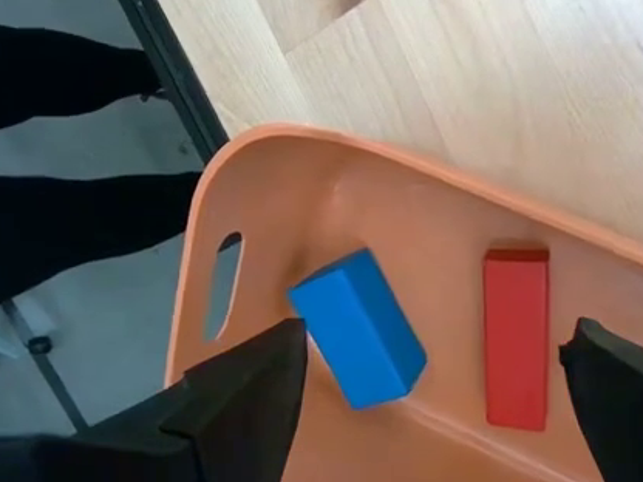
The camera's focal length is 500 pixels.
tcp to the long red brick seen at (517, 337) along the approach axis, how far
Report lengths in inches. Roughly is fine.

3 in forward.

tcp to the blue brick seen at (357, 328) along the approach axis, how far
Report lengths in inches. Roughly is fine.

3 in forward.

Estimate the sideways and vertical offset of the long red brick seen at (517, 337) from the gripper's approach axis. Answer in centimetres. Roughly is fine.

It's 4 cm to the right and 5 cm down.

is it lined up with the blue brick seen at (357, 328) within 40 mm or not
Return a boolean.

False

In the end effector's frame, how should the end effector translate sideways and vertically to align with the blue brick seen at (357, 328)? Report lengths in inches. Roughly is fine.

The sideways and vertical offset from the gripper's axis to the blue brick seen at (357, 328) is 1 in to the left and 2 in down.

